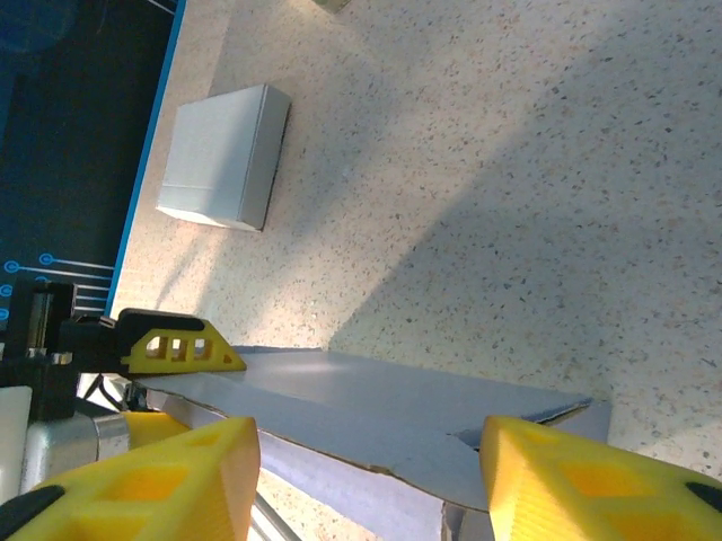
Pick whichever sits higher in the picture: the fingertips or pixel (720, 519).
the fingertips
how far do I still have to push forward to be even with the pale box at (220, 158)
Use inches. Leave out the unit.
14.9
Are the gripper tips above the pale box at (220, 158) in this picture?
no
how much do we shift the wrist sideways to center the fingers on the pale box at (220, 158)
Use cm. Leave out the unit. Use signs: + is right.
-14.6
